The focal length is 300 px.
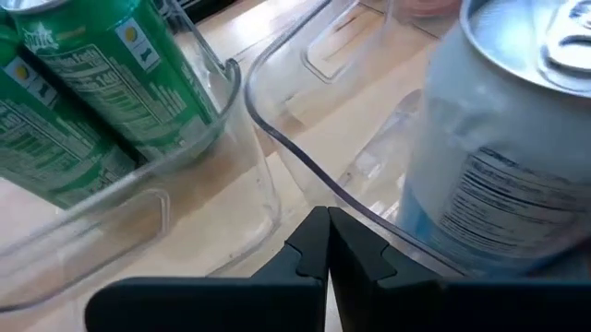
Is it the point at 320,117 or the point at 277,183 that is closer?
the point at 277,183

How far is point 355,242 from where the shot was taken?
75mm

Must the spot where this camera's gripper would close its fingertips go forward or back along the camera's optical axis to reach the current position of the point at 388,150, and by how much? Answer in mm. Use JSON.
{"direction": "forward", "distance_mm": 99}

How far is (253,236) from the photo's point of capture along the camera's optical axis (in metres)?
0.19

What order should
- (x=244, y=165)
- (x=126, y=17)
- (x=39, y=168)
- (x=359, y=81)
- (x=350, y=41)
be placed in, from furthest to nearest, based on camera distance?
(x=350, y=41), (x=359, y=81), (x=244, y=165), (x=39, y=168), (x=126, y=17)

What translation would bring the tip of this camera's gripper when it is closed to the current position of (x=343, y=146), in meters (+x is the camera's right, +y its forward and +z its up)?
(0.022, 0.108, 0.036)

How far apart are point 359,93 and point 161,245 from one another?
0.612 feet

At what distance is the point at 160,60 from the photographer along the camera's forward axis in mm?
166

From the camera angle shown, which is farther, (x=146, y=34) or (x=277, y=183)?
(x=277, y=183)

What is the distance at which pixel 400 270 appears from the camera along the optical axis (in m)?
0.06

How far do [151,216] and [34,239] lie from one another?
0.309ft

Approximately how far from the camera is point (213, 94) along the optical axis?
0.894 feet

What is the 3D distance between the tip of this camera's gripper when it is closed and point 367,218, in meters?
0.08

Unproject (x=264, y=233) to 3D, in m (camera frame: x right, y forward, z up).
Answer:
(-0.022, 0.191, -0.042)

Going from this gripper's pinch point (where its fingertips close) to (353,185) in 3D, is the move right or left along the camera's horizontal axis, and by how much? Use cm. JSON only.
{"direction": "right", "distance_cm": 2.6}

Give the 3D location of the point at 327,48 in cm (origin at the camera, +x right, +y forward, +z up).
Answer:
(2.7, 28.3, 11.4)

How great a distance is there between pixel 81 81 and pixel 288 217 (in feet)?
0.45

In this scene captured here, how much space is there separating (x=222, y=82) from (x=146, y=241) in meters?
0.15

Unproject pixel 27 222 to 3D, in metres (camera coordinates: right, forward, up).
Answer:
(-0.212, 0.231, -0.042)

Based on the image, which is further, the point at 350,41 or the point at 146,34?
the point at 350,41

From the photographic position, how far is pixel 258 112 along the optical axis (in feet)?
0.82

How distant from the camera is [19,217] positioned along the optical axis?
235 mm

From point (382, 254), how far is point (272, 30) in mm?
300

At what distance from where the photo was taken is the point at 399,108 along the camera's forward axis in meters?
0.23

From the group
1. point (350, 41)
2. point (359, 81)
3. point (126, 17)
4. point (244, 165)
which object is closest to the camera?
point (126, 17)

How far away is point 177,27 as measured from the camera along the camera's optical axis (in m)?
0.34

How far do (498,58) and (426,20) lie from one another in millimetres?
237
